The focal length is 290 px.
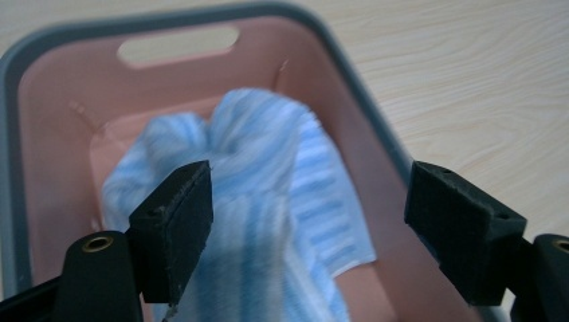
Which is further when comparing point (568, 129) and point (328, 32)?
point (568, 129)

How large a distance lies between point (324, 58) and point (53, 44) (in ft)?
0.552

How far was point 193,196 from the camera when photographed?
8.2cm

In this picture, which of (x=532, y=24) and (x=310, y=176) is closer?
(x=310, y=176)

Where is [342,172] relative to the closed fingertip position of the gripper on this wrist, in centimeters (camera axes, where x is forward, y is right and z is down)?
(10.8, 3.5, 0.1)

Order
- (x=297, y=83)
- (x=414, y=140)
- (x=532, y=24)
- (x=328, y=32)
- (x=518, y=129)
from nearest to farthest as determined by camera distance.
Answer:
(x=328, y=32), (x=297, y=83), (x=414, y=140), (x=518, y=129), (x=532, y=24)

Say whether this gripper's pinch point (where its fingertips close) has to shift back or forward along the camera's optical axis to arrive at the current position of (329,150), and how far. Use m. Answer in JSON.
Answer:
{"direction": "forward", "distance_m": 0.105}

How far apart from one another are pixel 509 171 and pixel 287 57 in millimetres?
254

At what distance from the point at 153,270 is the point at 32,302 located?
0.022 meters

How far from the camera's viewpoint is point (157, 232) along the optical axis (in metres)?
0.065

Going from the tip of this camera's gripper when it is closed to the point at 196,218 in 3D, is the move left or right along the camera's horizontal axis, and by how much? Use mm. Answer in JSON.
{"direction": "left", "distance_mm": 35}

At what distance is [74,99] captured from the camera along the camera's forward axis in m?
0.198

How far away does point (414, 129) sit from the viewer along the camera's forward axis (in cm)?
29.8

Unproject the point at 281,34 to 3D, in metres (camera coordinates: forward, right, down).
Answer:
(0.222, -0.003, -0.097)

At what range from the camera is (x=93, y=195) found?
0.684 feet

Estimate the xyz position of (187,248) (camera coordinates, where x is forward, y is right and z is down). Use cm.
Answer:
(7.8, -2.6, 2.4)

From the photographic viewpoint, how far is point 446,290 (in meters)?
0.169

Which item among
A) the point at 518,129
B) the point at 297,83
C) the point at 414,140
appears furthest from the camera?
the point at 518,129

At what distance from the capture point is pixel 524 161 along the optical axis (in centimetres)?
30.6

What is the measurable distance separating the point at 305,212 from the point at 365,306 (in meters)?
0.084

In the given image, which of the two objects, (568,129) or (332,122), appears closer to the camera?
(332,122)

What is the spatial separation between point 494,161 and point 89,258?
0.352 m

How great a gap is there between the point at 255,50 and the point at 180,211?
0.189m

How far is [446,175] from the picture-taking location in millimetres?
84

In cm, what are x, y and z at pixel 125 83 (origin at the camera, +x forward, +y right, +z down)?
(21.3, -11.7, -5.7)

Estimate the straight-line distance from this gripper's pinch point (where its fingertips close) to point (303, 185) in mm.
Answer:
101

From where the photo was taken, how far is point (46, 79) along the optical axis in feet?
0.569
